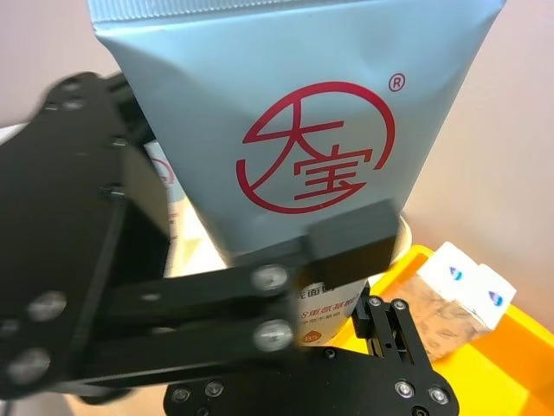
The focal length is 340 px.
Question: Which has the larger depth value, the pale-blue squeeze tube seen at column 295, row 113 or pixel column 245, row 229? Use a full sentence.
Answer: Between the pale-blue squeeze tube seen at column 295, row 113 and pixel column 245, row 229, the more distant from the lens is pixel column 245, row 229.

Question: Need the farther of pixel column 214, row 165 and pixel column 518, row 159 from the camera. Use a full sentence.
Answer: Between pixel column 518, row 159 and pixel column 214, row 165, the one that lies farther from the camera is pixel column 518, row 159.

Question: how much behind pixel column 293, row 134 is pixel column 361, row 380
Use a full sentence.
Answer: Along the viewing axis, pixel column 361, row 380 lies beyond pixel column 293, row 134 by 37 mm.

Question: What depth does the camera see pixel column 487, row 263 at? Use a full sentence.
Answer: Relative to the camera, pixel column 487, row 263 sits at a depth of 338 mm.

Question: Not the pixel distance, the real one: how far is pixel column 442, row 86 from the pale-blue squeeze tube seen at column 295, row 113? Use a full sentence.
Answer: Pixel column 442, row 86 and the pale-blue squeeze tube seen at column 295, row 113 sit about 34 mm from each other.

